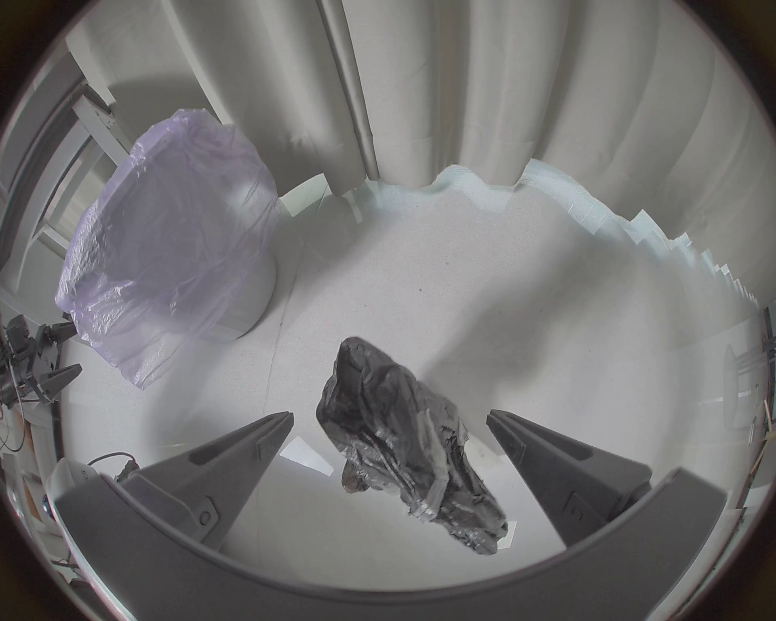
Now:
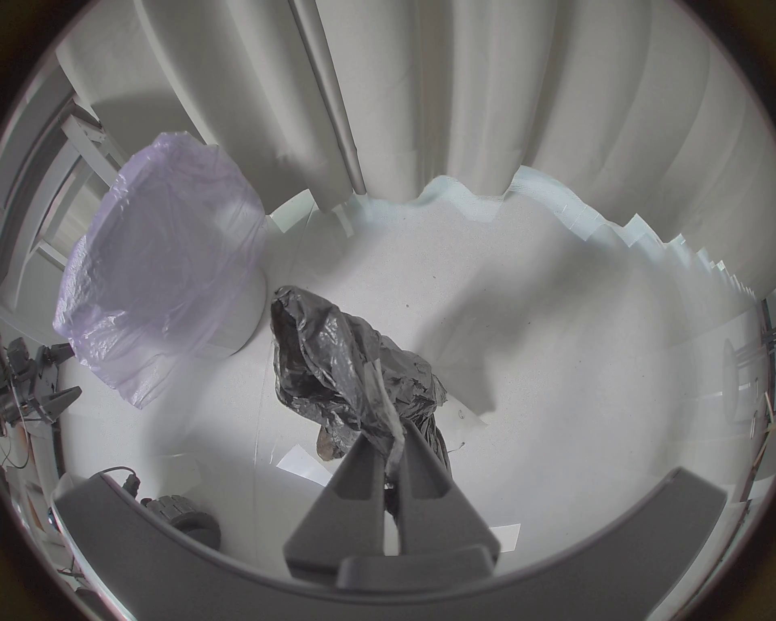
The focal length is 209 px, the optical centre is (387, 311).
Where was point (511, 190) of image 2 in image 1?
[522, 183]
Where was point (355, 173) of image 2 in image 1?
[369, 158]
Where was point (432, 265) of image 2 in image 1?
[445, 252]
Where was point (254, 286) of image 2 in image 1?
[264, 268]
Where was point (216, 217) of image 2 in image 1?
[232, 193]
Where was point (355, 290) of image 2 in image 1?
[368, 274]
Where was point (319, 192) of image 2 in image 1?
[333, 175]
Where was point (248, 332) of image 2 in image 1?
[257, 314]
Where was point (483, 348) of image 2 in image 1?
[495, 335]
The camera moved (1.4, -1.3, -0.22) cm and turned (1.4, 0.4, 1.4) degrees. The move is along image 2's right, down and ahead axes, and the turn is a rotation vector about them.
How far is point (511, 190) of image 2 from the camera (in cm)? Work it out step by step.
In image 1: (522, 183)
Lens distortion: too large to triangulate
Depth by eye ≈ 33.6 cm
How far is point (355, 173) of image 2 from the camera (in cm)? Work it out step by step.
In image 1: (369, 158)
Lens distortion: too large to triangulate
Depth by eye ≈ 27.5 cm
